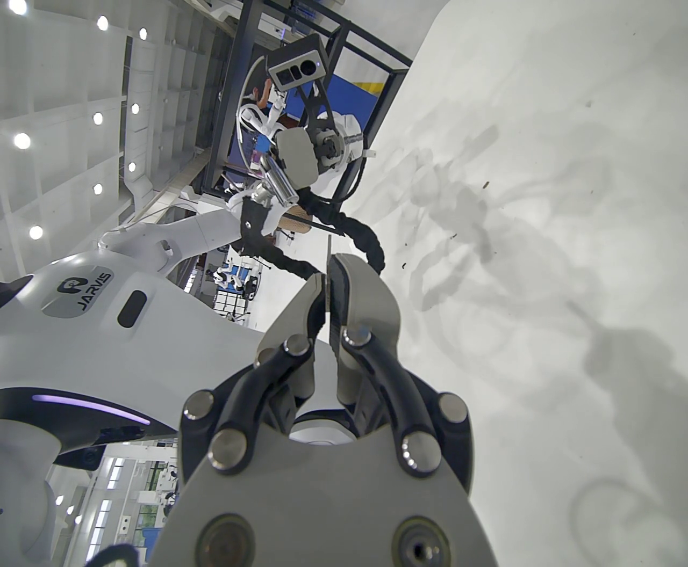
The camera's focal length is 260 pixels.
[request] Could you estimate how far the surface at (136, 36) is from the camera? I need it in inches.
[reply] 160.8 in
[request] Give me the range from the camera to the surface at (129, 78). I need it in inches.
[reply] 171.2 in
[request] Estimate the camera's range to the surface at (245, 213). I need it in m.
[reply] 0.262 m
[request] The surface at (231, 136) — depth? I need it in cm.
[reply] 117.3 cm
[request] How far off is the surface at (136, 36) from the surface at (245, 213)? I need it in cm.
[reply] 663.8 cm
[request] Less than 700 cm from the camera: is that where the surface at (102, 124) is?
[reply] yes
